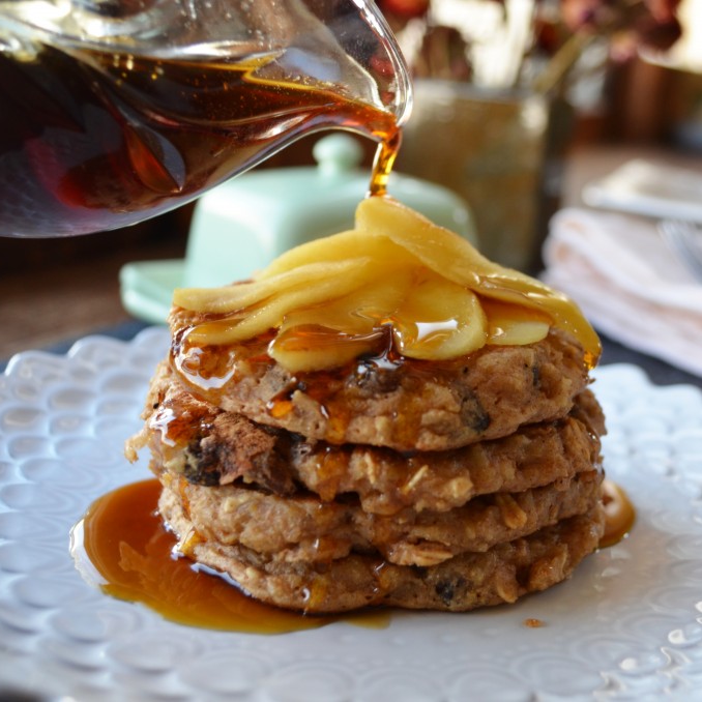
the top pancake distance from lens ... 13.8 inches
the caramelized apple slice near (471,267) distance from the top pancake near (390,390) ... 1.7 inches
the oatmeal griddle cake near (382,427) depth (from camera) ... 13.7 inches
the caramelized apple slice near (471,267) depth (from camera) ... 14.9 inches
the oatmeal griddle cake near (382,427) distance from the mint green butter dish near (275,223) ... 8.2 inches
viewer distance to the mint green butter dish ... 21.3 inches
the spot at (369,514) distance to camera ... 14.0 inches
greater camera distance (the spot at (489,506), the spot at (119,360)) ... the spot at (119,360)
